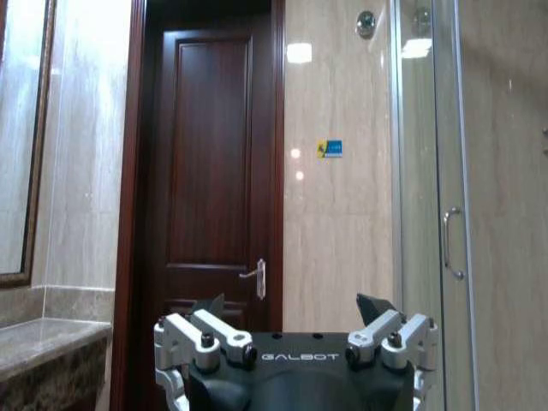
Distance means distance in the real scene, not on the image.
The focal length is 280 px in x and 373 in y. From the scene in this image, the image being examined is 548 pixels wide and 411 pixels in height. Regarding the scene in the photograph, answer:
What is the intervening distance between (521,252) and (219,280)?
138.9 centimetres

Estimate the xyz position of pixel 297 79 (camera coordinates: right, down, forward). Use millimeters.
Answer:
(105, -488, 1392)

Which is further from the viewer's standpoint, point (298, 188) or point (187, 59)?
point (187, 59)

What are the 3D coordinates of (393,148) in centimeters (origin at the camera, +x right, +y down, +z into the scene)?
(54.6, -21.3, 130.0)

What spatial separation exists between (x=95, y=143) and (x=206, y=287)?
0.815 meters

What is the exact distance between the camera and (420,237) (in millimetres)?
1166

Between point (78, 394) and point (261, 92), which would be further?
point (261, 92)

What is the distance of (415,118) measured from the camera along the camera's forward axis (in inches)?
49.36

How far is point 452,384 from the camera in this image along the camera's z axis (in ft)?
2.695

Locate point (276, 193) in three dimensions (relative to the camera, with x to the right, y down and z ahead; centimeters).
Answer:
(-0.2, -5.5, 132.4)

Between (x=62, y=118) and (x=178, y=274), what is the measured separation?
888mm

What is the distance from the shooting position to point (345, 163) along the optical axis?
133.3cm

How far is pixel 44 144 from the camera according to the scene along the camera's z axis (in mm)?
1381

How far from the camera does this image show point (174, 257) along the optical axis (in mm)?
1451

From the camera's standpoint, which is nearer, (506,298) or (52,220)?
(506,298)

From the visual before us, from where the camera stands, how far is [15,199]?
1.444m

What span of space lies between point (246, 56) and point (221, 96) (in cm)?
21.5

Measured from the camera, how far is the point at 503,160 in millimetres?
1273

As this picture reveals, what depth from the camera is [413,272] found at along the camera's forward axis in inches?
46.48

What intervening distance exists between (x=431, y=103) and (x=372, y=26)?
21.92 inches

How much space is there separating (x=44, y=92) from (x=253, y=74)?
3.368 ft
